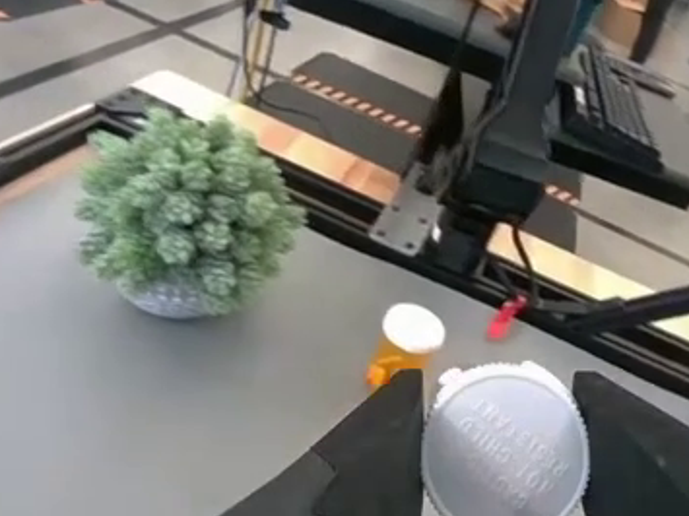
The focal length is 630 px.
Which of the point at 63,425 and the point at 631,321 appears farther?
the point at 631,321

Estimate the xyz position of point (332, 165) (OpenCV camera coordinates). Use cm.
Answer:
(-1.0, -10.5, 74.0)

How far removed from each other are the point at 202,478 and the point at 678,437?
1.184 ft

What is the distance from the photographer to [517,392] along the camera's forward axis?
0.296 feet

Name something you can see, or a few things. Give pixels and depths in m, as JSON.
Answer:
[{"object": "round white cap", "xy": [505, 452], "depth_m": 0.089}, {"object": "pale patterned pot", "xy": [169, 299], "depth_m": 0.451}]

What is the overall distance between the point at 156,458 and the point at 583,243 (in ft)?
7.747

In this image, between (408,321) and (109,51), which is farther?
(109,51)

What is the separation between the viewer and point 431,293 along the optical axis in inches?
23.05

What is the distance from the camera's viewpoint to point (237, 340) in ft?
1.594

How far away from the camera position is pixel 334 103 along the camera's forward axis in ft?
8.952

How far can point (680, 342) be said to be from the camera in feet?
2.005

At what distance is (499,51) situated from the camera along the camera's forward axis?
2.723 feet

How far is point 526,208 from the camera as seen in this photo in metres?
0.545

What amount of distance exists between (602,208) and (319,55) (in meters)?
1.515

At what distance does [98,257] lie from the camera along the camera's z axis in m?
0.434

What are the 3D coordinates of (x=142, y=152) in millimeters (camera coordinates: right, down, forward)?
(-126, -67, 429)

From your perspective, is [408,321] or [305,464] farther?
[408,321]

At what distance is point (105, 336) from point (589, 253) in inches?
89.40
